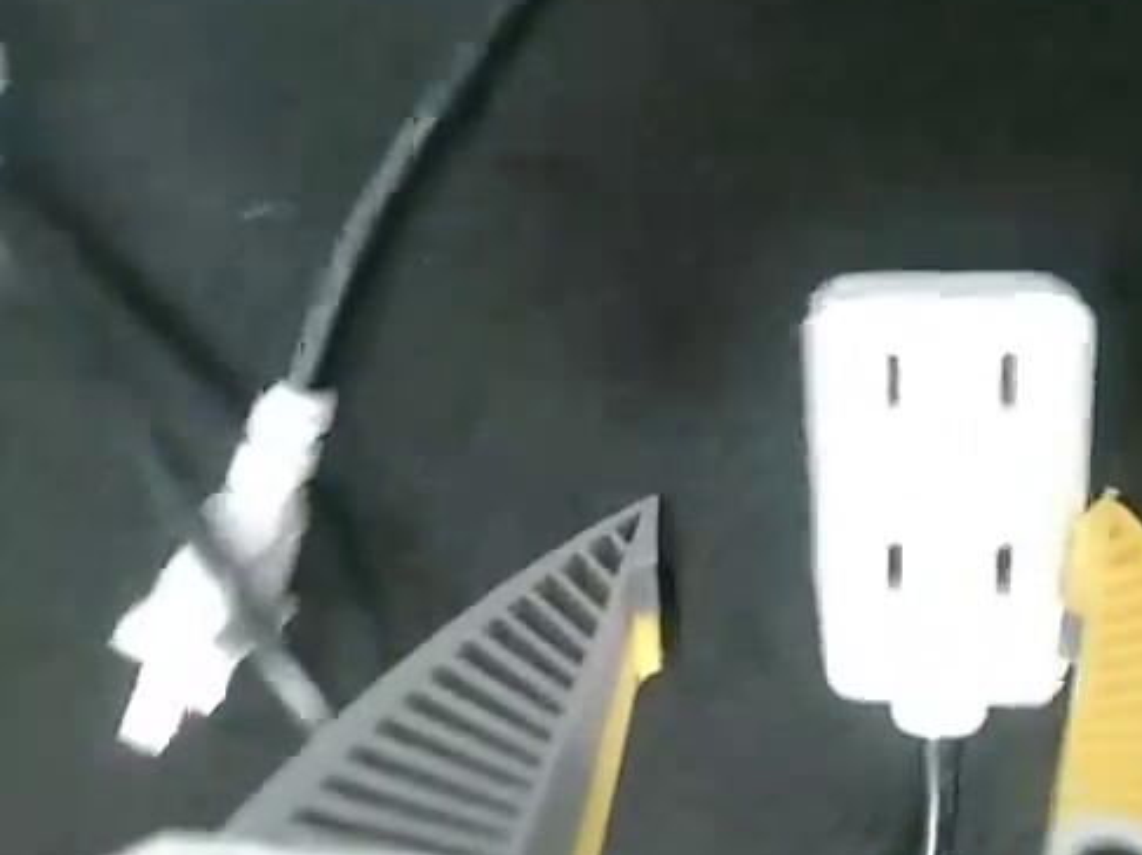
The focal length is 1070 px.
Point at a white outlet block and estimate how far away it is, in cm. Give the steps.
Pixel: (948, 489)
Opposite edges: (949, 275), (949, 736)
Size in pixels = 736 - 275 = 461 px
Actual size ~ 5.5 cm
Depth = focal length * actual size / size in pixels = 1070 * 5.5 / 461 = 12.8 cm
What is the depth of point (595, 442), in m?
0.14
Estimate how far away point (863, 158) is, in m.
0.13
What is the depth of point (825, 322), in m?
0.11
